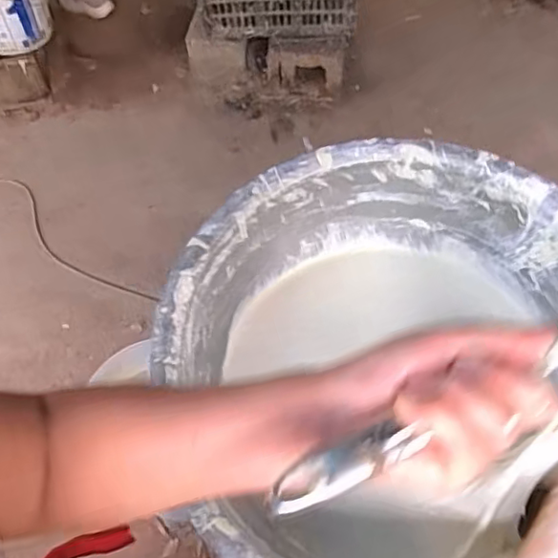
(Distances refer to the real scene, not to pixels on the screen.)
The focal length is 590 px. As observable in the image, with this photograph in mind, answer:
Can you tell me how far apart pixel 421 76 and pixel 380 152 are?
134.6 cm

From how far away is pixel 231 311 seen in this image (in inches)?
31.61

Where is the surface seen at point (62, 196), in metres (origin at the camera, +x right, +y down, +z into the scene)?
(-0.658, -0.253, 1.791)

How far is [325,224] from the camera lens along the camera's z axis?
84.3cm

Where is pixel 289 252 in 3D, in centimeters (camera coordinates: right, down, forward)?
(1.4, -3.9, 84.9)

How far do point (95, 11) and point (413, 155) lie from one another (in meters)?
1.95

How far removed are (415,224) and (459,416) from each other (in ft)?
2.00

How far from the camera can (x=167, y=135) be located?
1.92m

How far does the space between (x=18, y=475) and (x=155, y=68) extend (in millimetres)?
1933

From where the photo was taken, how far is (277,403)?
304mm

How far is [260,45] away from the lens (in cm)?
185.5

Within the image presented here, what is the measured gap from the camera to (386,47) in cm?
204.6

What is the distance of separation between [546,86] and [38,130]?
1616 millimetres

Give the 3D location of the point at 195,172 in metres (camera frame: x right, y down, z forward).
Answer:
(-0.258, -0.331, 1.820)

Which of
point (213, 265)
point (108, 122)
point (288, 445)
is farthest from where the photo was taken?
point (108, 122)

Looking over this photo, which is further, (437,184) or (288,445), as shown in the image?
(437,184)

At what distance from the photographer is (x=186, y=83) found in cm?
199.9

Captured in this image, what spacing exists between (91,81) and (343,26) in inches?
35.67

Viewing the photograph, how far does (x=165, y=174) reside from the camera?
1.82m

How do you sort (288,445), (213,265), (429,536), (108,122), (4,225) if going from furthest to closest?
(108,122), (4,225), (213,265), (429,536), (288,445)

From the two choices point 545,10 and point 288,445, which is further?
point 545,10

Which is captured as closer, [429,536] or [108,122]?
[429,536]

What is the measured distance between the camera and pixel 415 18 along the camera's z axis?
2119 millimetres
